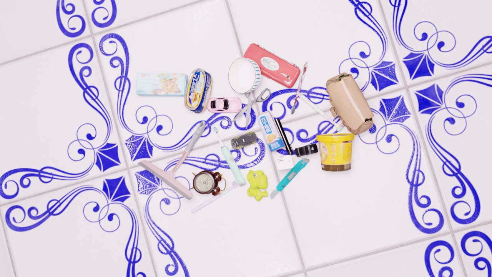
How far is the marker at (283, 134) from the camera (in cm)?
120.1
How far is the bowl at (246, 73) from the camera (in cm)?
117.2
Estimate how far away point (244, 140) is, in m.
1.185
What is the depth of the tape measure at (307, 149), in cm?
117.0
